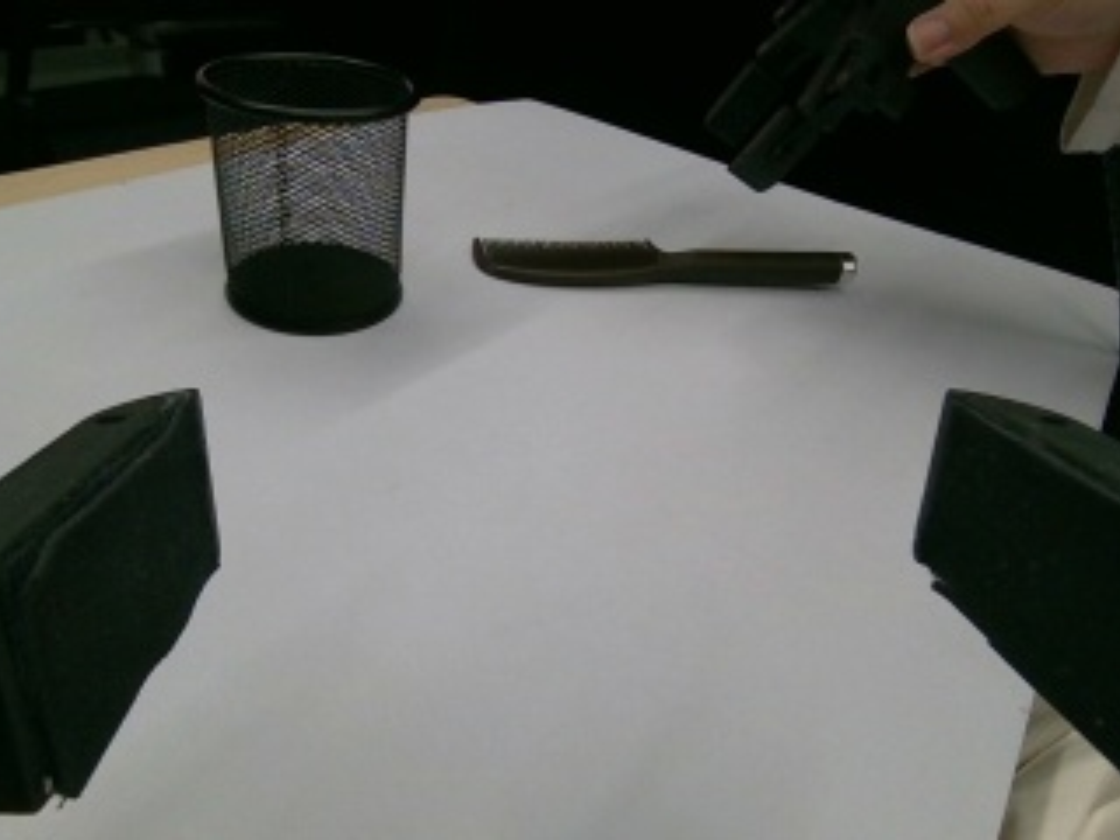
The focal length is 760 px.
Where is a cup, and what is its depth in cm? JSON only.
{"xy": [302, 218], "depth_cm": 30.8}
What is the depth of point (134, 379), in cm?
30.0
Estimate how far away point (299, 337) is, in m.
0.34
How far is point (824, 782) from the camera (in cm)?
20.0
